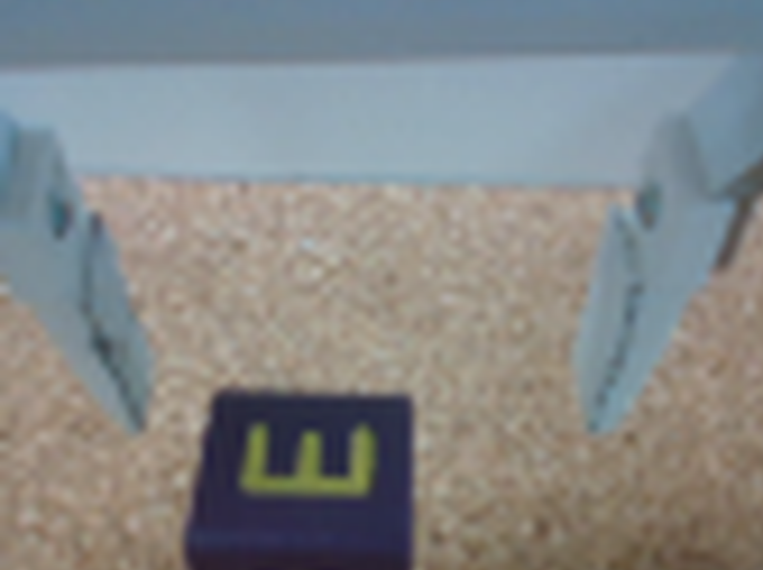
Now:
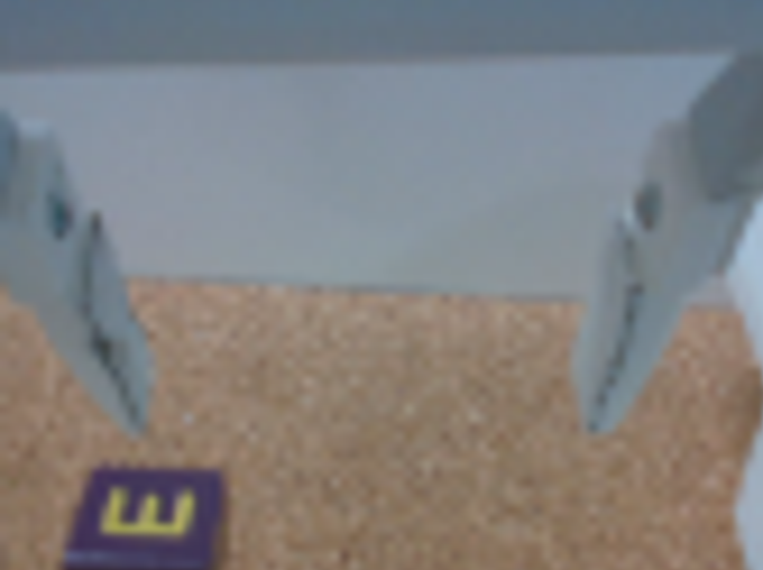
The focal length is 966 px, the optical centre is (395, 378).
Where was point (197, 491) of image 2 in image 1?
[376, 426]
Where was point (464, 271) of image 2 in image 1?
[630, 160]
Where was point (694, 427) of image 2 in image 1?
out of view
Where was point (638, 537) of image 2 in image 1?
out of view
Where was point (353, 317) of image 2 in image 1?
[495, 222]
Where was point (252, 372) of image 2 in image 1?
[377, 293]
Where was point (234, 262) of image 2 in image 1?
[336, 162]
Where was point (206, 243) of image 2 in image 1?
[302, 139]
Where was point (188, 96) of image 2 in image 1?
out of view
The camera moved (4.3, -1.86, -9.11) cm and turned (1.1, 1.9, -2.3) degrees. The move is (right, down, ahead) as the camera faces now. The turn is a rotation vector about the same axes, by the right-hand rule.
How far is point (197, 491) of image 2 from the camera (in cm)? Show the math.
Same point in image 1: (376, 426)
Lens distortion: small
With the camera's turn undone = (376, 426) rotated by (-1.1, -1.9, 2.3) degrees = (342, 443)
Disparity in x = 342 - 197 = 145 px
Pixels from centre = 342 - 395 = -53 px
Depth = (focal length * move right - pixels from centre * move ahead) / disparity = (966 * 4.3 - (-53) * (-9.11)) / 145 = (4153.8 - 482.83) / 145 = 3670.97 / 145 = 25.3 cm
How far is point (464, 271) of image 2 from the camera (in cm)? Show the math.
Same point in image 1: (630, 160)
Lens distortion: small
With the camera's turn undone = (630, 160) rotated by (-1.1, -1.9, 2.3) degrees = (604, 190)
Disparity in x = 604 - 464 = 140 px
Pixels from centre = 604 - 395 = 209 px
Depth = (focal length * move right - pixels from centre * move ahead) / disparity = (966 * 4.3 - 209 * (-9.11)) / 140 = (4153.8 - (-1903.99)) / 140 = 6057.79 / 140 = 43.3 cm
